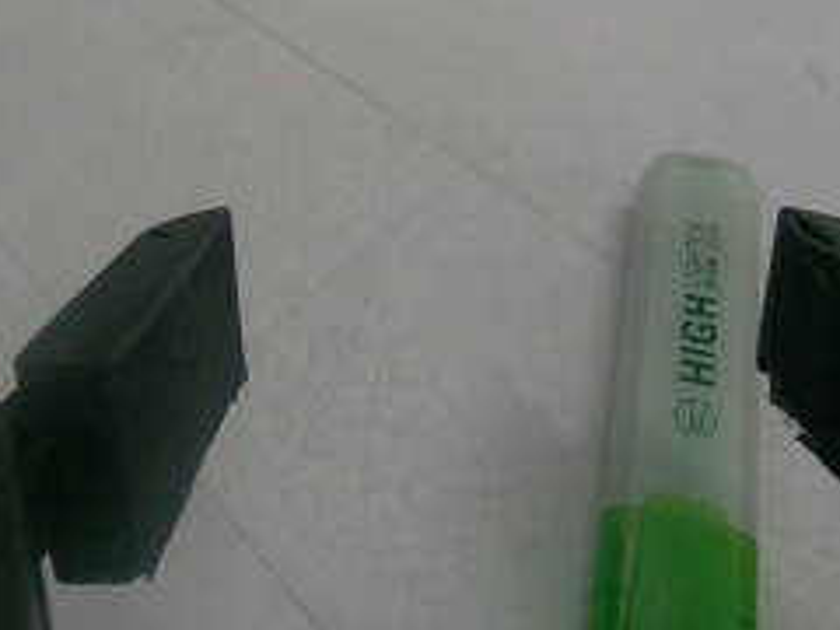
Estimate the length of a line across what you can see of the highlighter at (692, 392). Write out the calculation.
True span ≈ 2.5 cm
Opposite edges: (609, 391), (752, 393)
Span in the image = √((752 − 609)² + (393 − 391)²) = 143 px
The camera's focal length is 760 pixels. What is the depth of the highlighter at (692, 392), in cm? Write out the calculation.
Distance from the camera = focal length × true span ÷ span in the image = 760 × 2.5 ÷ 143 = 13.3 cm
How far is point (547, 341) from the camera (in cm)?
15.9
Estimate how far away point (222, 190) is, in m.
0.189
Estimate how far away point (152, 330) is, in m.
0.072
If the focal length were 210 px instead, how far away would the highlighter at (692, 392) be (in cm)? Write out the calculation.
Distance from the camera = focal length × true span ÷ span in the image = 210 × 2.5 ÷ 143 = 3.7 cm
